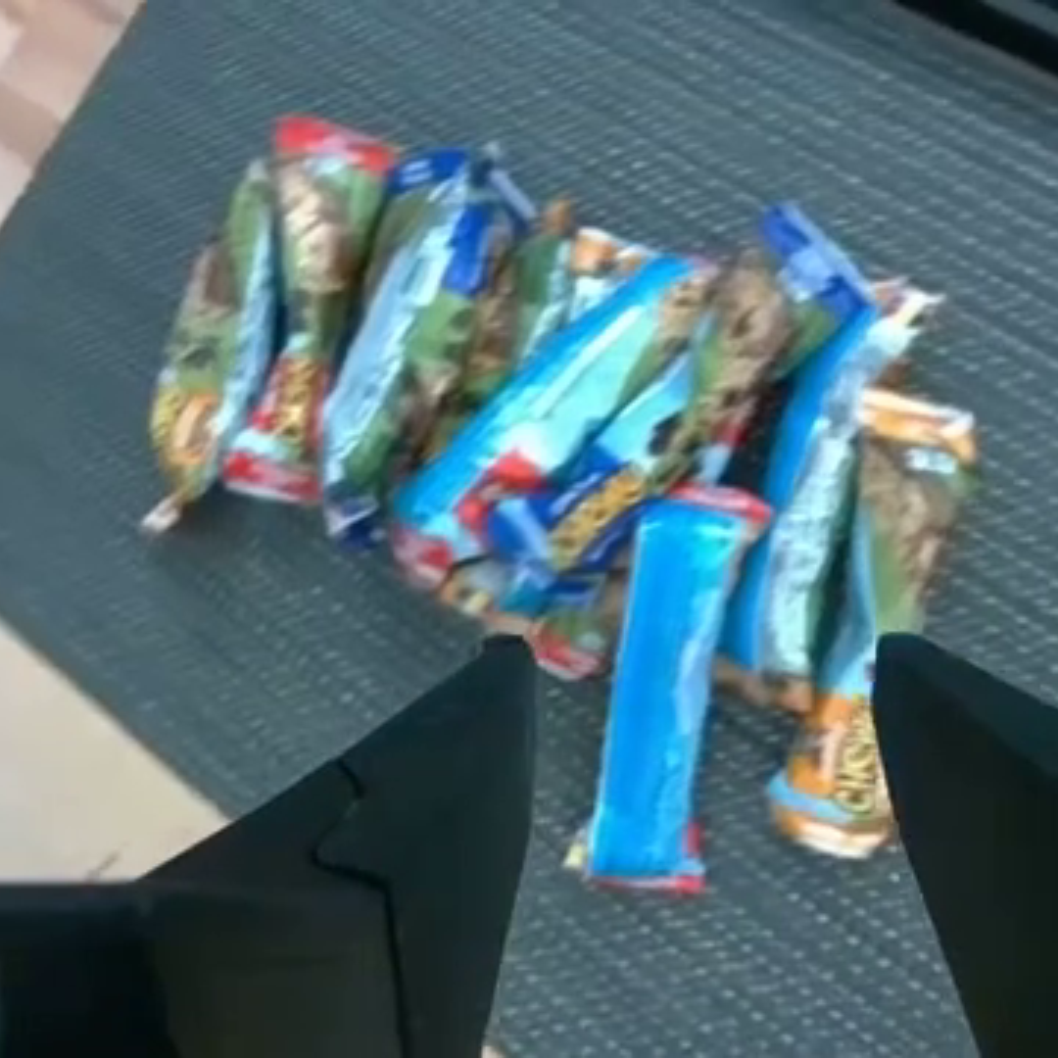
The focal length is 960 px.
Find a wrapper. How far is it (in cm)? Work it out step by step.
Pixel: (218, 354)
Endpoints: (160, 529), (272, 191)
Apparent span = √((272 - 160)² + (529 - 191)²) = 356 px
Real span ≈ 12.7 cm
Distance = focal length × real span / apparent span = 960 × 12.7 / 356 = 34.2 cm
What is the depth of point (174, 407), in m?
0.333
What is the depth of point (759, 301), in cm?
27.0
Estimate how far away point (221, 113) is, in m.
0.372
